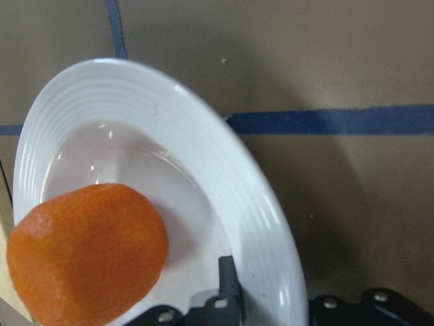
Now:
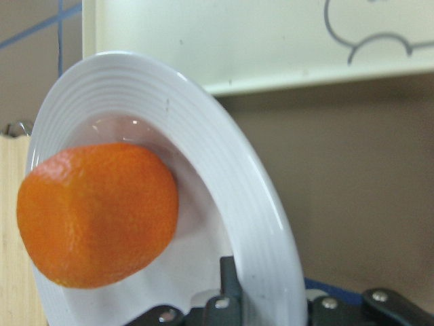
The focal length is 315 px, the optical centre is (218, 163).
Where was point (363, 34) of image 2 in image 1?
out of view
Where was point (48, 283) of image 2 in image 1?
out of view
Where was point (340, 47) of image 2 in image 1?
out of view
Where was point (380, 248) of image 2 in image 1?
[350, 19]
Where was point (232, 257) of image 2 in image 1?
moved
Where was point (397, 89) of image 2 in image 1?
out of view
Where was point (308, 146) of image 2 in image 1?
out of view
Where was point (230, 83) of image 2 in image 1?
out of view
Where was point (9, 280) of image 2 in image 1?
out of view
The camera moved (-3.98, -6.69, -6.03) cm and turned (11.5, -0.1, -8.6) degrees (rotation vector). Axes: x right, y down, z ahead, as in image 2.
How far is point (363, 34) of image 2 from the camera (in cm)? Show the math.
Match in image 1: out of view, so can't triangulate
Depth by eye ≈ 17.5 cm
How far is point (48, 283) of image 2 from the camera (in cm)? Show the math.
Match in image 1: out of view, so can't triangulate
Depth by eye ≈ 23.8 cm
